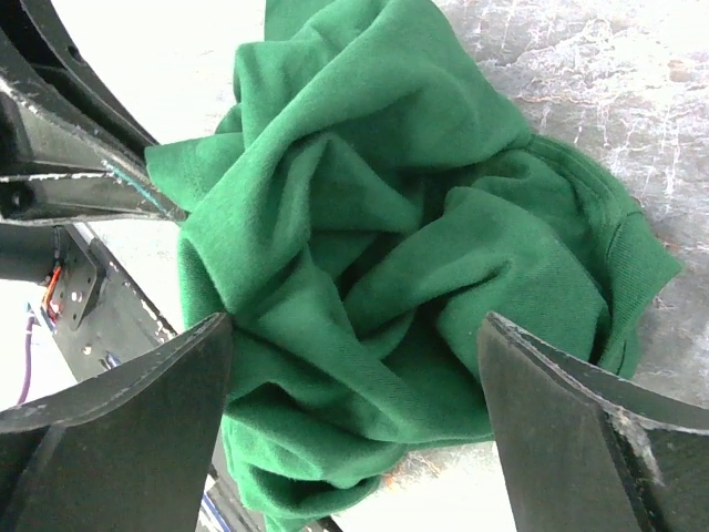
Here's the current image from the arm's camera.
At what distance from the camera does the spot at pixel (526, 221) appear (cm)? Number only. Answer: 17.8
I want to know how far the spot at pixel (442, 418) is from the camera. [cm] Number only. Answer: 15.1
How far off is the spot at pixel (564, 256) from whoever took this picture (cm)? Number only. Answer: 17.2
